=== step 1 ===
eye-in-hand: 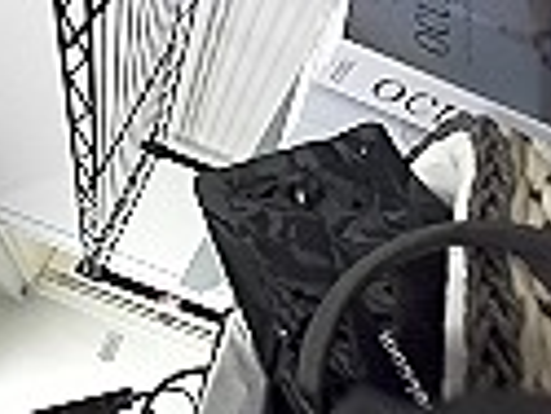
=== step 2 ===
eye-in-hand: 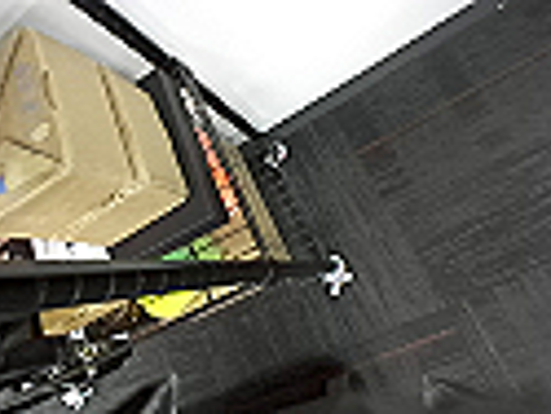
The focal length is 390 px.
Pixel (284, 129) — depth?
1.06 m

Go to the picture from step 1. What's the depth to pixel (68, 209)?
1.38 m

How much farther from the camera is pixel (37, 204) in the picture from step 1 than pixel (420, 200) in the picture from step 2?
0.43 m

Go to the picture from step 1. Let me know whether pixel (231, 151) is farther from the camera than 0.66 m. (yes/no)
yes

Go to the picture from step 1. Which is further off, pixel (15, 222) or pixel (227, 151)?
pixel (15, 222)

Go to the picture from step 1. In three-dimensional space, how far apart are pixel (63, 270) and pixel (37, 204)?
1.35 m

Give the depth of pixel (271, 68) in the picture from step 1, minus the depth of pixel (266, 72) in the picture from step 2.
-0.16 m

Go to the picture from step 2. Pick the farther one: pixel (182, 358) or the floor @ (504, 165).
pixel (182, 358)

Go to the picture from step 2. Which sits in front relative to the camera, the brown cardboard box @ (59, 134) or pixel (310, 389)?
the brown cardboard box @ (59, 134)

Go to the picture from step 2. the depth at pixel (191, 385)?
1.10 m

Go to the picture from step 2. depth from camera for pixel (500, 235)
0.92 m

